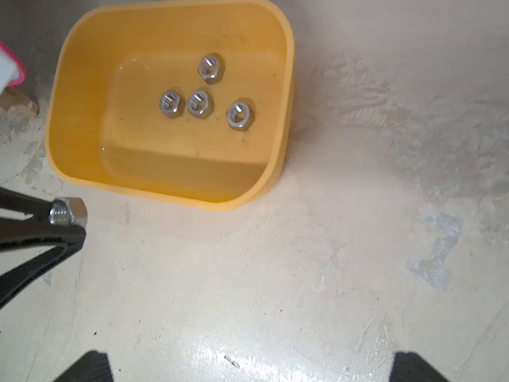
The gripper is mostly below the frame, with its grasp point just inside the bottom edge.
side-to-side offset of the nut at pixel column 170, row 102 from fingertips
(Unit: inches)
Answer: left by 3.6
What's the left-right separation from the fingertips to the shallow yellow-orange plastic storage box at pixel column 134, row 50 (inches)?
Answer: left by 5.4
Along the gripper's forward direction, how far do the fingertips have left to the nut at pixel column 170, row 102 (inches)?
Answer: 11.0
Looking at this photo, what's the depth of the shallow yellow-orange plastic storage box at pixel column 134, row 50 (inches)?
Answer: 13.8
